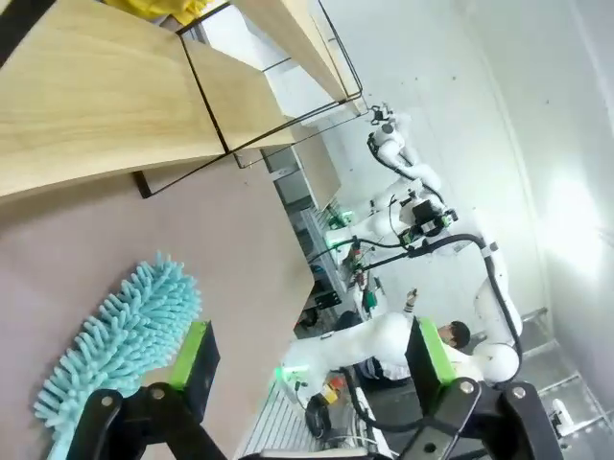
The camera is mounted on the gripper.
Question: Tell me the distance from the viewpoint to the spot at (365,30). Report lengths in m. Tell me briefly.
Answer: The distance from the camera to the spot at (365,30) is 2.97 m.

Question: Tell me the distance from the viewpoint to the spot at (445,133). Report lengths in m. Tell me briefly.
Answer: The distance from the camera to the spot at (445,133) is 3.17 m.

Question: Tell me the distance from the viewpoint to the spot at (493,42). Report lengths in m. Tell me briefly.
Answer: The distance from the camera to the spot at (493,42) is 2.59 m.

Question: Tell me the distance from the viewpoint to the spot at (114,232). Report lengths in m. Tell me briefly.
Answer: The distance from the camera to the spot at (114,232) is 0.42 m.

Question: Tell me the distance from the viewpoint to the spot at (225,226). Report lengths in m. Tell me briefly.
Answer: The distance from the camera to the spot at (225,226) is 0.72 m.

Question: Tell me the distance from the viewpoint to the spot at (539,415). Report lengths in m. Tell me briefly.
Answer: The distance from the camera to the spot at (539,415) is 0.08 m.

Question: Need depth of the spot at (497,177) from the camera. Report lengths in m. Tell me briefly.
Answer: Measured from the camera, the spot at (497,177) is 3.18 m away.

